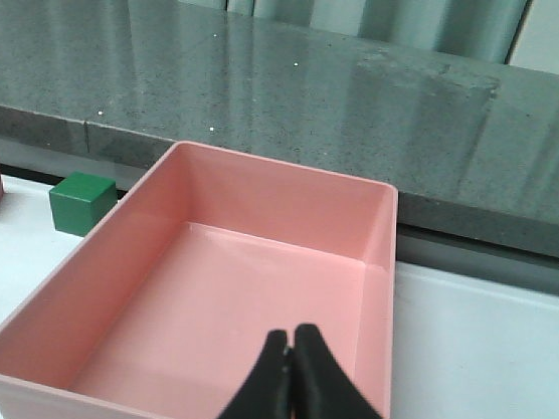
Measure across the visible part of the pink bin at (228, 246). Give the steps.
Actual span ~ 25.1 cm
Edges: (18, 307), (391, 320)
Span in pixels = sqrt((391 - 18)**2 + (320 - 307)**2) = 373 px
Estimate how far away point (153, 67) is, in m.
0.73
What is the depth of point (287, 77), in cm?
77.7
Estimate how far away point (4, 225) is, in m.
0.54
